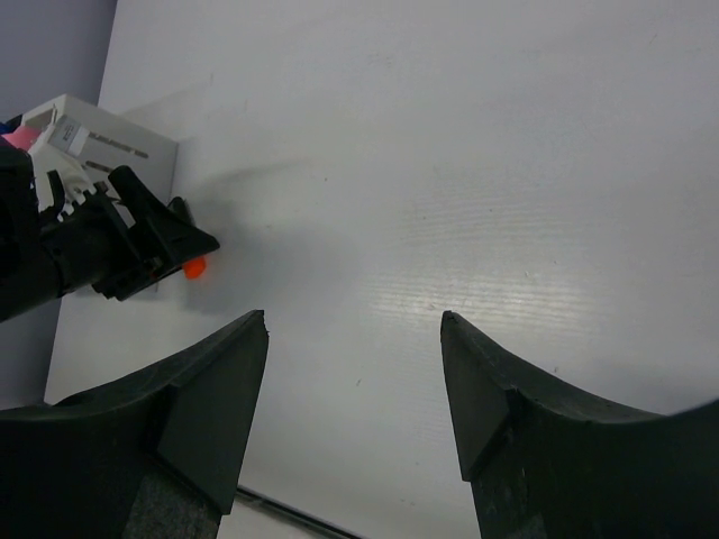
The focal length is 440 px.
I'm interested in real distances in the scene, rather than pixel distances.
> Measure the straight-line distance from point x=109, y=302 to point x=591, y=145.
Approx. 0.582 m.
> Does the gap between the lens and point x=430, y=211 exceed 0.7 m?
No.
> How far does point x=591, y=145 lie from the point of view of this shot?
Approx. 0.275 m.
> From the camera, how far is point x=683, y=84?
Approx. 0.252 m.
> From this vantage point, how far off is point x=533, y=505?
Approx. 0.067 m.
